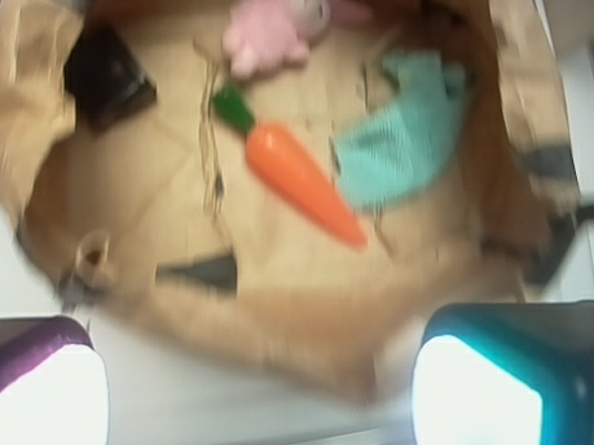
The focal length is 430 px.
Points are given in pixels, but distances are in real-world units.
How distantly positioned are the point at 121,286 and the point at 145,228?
0.13m

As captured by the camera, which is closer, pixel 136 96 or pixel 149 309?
pixel 149 309

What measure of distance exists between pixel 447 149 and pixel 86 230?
22.5 cm

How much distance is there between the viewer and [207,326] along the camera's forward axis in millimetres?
139

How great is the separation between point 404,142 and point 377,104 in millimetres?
32

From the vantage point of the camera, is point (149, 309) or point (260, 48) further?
point (260, 48)

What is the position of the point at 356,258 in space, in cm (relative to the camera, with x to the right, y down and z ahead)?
(3.7, 2.2, 26.9)

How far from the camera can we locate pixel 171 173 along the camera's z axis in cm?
25.2

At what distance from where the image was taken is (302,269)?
26.3 centimetres

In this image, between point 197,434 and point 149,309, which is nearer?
point 149,309

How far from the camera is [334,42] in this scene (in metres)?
0.27

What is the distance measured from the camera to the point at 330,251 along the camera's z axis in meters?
0.27

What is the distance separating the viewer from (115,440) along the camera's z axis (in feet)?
0.80

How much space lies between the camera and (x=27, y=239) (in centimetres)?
12.4

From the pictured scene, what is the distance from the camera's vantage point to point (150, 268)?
247 millimetres

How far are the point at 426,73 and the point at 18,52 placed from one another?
0.21 metres

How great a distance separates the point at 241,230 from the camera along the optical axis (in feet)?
0.84

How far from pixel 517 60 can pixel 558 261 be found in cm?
8.3

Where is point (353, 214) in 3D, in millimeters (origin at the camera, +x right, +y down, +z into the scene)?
(35, -5, 269)

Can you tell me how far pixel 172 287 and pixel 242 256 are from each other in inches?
4.74

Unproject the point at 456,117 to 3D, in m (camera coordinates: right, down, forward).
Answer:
(0.096, -0.063, 0.260)
